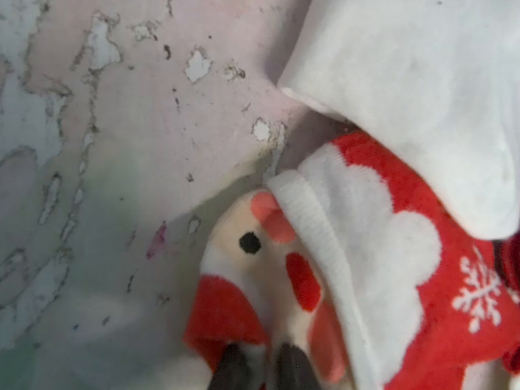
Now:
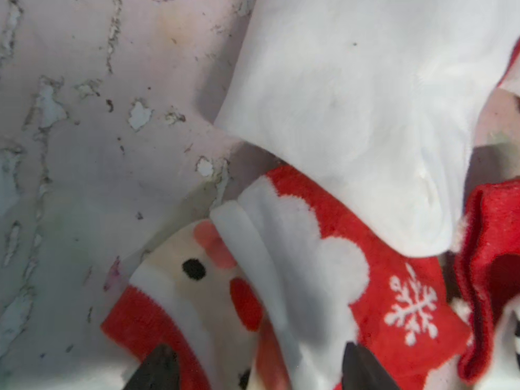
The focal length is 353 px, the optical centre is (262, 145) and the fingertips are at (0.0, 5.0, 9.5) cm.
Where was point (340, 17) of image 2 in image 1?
out of view
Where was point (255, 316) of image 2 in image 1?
[312, 296]
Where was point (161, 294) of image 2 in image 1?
[214, 269]
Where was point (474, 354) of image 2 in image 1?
out of view
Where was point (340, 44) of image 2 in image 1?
[424, 2]
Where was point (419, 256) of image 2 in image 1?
[486, 238]
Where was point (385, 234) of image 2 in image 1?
[458, 211]
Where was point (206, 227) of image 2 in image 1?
[264, 197]
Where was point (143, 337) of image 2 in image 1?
[195, 315]
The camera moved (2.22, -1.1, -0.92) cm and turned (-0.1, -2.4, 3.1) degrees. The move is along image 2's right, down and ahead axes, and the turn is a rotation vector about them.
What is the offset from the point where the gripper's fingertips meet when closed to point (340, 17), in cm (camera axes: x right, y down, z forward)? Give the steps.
Same point in image 1: out of view, so can't triangulate
Depth by eye ≈ 10.0 cm
Right of the camera ≈ 2.2 cm
Down from the camera ≈ -3.4 cm
From the fingertips = (right, down, depth) − fingertips = (2.2, -3.4, 10.0) − (0.0, 5.0, 9.5) = (2.2, -8.4, 0.5) cm
Between the fingers? no
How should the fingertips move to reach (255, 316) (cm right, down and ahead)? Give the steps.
Same point in image 1: (312, 296)
Lens distortion: small
Corrected for the turn = (312, 296) rotated by (0.1, 2.4, -3.1) degrees = (335, 293)
Parallax in x = 335 − 255 = 80 px
Pixels from centre = 335 − 262 = 73 px
Depth = (focal length × move right − pixels from centre × move ahead) / parallax = (353 × 2.22 − 73 × (-0.92)) / 80 = (783.66 − (-67.16)) / 80 = 850.82 / 80 = 10.6 cm
Right of the camera ≈ -0.2 cm
Down from the camera ≈ 4.8 cm
From the fingertips = (right, down, depth) − fingertips = (-0.2, 4.8, 10.6) − (0.0, 5.0, 9.5) = (-0.2, -0.2, 1.1) cm
Between the fingers? maybe
